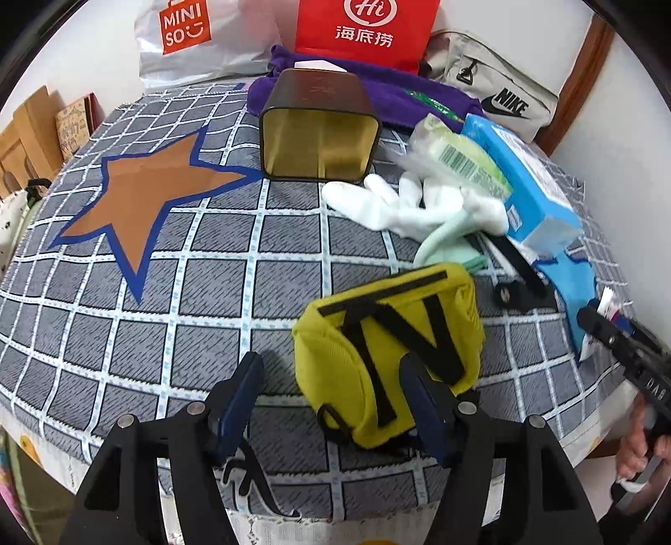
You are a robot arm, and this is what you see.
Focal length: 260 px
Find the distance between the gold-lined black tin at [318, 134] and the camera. 14.7 centimetres
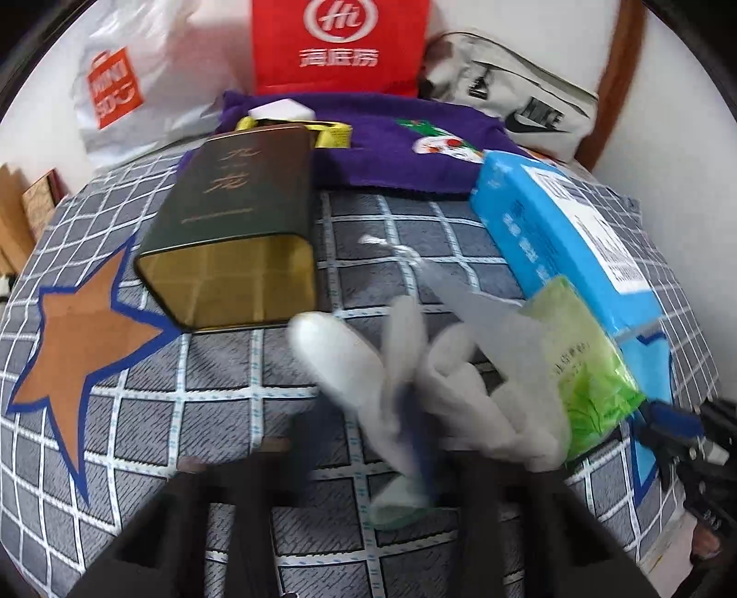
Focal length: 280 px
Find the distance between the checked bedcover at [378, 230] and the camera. 18.4 centimetres
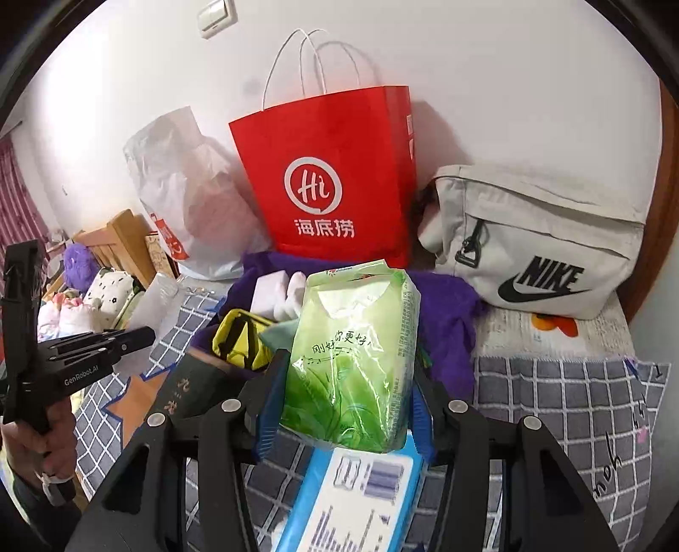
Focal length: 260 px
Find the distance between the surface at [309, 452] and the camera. 23.1 centimetres
